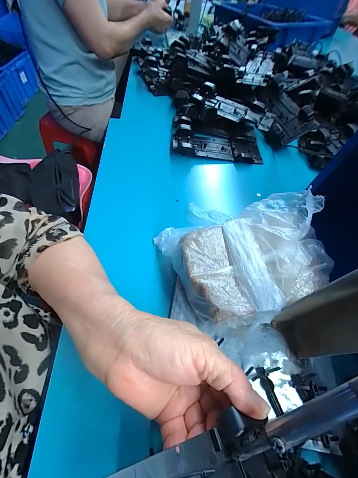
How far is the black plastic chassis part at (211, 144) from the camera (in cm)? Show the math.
Endpoints: (170, 143), (259, 149)
Real span ~ 19.1 cm
Span in pixels = sqrt((259 - 170)**2 + (149 - 143)**2) = 89 px
Focal length ~ 210 px
Distance from the camera = focal length * real span / span in pixels = 210 * 19.1 / 89 = 45.1 cm
